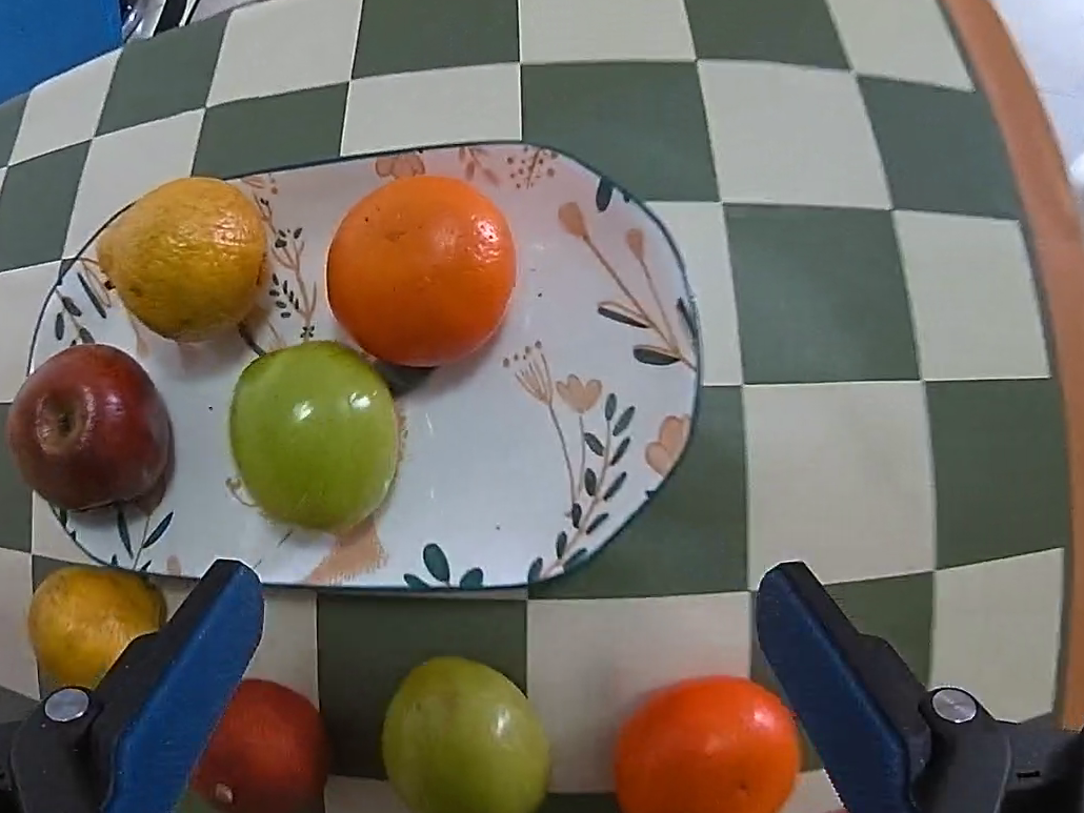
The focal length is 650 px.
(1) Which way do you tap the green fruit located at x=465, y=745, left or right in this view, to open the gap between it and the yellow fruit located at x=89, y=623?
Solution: right
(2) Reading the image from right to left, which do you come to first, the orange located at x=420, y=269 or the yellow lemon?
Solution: the orange
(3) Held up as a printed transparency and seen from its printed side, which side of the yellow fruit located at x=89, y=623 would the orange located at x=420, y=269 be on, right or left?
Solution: right
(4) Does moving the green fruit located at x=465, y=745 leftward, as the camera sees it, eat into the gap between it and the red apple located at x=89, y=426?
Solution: yes
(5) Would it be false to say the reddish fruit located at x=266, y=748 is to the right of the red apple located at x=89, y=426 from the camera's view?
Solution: no
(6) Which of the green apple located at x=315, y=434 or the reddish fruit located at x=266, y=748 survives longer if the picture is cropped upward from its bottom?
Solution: the green apple
